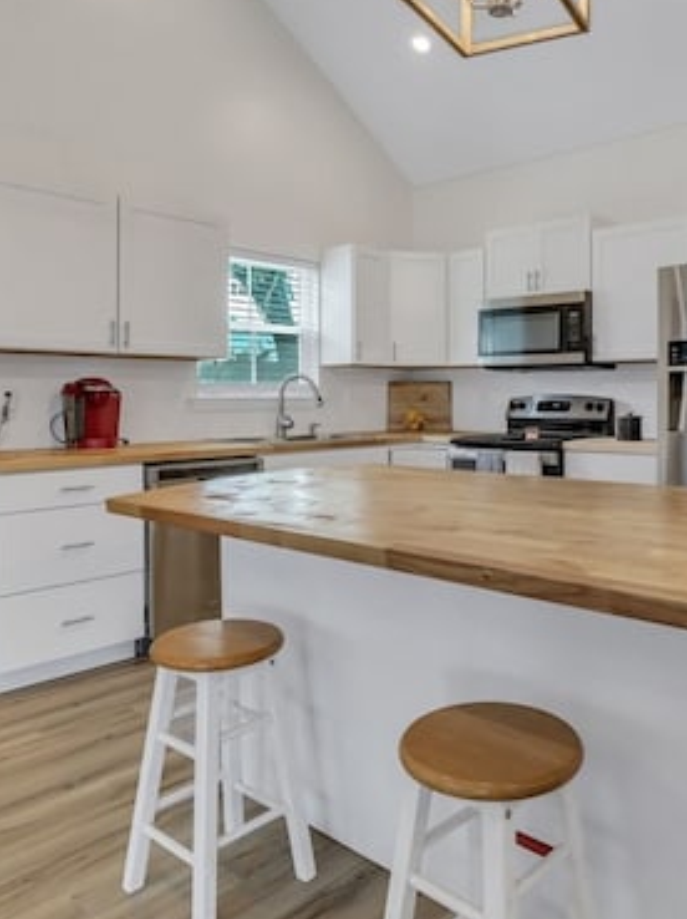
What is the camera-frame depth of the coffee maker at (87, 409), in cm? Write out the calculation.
Opposite edges: (91, 377), (91, 449)
Actual size across the line of sight ≈ 33.8 cm
Apparent size = 449 − 377 = 72 px
Focal length ≈ 740 px
Distance = focal length × actual size ÷ apparent size = 740 × 33.8 ÷ 72 = 347.4 cm
